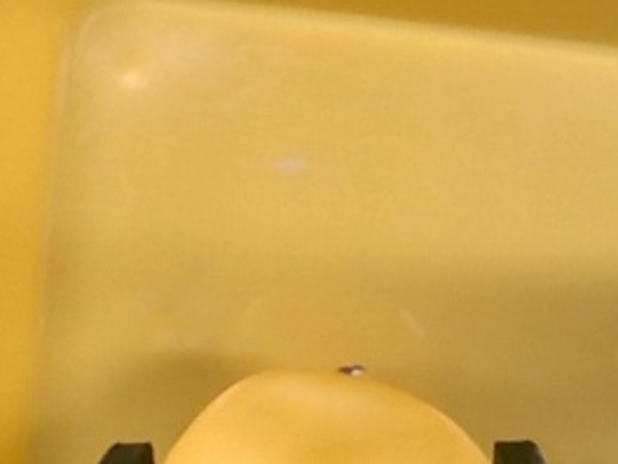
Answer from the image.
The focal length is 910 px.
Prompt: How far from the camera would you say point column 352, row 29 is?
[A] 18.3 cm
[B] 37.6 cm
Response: [A] 18.3 cm

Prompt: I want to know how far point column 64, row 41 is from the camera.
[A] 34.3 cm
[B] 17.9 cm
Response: [B] 17.9 cm

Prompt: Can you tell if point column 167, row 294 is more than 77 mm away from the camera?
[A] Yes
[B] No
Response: [A] Yes

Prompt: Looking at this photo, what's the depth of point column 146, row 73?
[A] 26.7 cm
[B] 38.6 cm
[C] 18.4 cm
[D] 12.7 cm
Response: [C] 18.4 cm

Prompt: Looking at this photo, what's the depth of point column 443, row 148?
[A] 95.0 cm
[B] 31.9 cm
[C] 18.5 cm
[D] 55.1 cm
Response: [C] 18.5 cm

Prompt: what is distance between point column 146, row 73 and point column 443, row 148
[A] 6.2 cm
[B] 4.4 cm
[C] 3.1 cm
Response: [A] 6.2 cm

